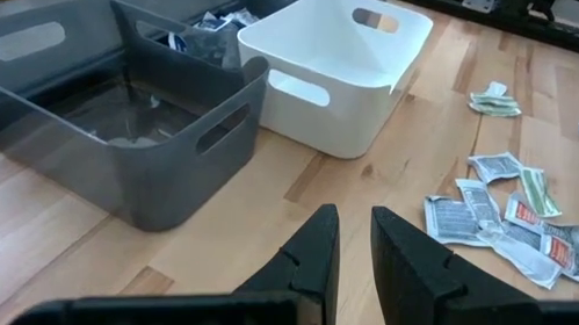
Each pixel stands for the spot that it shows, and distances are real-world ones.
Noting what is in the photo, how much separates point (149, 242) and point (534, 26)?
0.702 meters

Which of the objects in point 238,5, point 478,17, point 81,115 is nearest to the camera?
point 81,115

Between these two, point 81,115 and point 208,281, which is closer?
point 208,281

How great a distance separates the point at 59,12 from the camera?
334 mm

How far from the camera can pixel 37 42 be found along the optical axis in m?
0.329

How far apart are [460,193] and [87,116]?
347 millimetres

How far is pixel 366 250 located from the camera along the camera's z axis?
0.888 feet

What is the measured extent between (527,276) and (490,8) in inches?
22.69

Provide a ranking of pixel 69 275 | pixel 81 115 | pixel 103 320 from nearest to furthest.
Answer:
pixel 103 320 → pixel 69 275 → pixel 81 115

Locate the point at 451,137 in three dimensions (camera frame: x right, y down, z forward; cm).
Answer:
(17.3, -2.6, 38.5)

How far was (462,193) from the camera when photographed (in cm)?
32.2

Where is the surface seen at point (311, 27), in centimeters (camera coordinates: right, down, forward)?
(2.7, -16.1, 44.5)

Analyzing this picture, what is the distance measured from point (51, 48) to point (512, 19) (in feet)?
2.280

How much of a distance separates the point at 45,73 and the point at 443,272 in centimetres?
37.9

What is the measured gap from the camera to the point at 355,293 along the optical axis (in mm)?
245

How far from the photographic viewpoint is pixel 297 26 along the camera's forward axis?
41.4 cm

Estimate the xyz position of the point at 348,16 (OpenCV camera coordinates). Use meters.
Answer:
(0.074, -0.180, 0.455)

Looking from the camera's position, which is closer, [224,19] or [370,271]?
[370,271]

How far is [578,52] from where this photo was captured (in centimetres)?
59.6

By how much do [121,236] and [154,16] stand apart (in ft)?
0.659

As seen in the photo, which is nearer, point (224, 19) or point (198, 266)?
point (198, 266)

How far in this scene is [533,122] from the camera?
423mm

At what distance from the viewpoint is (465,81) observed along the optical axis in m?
0.479
